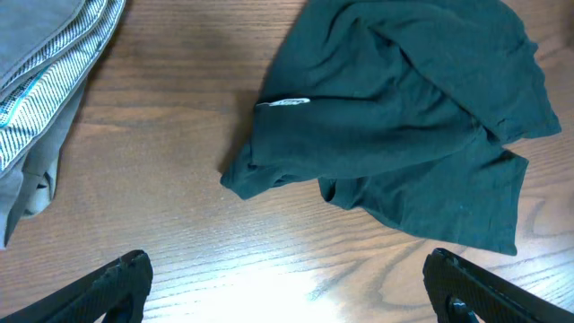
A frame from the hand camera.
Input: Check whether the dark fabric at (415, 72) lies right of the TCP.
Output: Yes
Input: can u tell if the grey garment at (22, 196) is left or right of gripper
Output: Left
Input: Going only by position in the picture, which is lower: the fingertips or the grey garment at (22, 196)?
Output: The fingertips
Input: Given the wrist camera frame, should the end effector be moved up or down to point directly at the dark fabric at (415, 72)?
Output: Up
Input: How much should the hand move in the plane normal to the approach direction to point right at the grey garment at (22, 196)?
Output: Left by 18.5 centimeters, then down by 3.8 centimeters
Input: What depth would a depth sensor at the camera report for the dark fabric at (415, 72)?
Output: 35.7 centimeters
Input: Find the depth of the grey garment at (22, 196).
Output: 20.1 centimeters
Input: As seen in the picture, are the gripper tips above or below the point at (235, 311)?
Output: Above
